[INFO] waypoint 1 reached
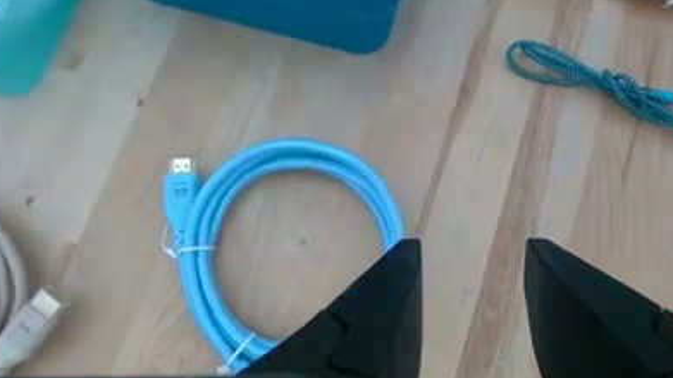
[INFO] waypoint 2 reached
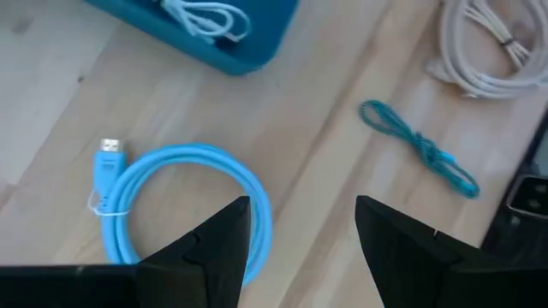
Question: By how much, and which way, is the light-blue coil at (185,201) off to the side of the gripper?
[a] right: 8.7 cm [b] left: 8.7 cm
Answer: b

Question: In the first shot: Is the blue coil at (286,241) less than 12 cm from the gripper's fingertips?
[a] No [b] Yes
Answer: a

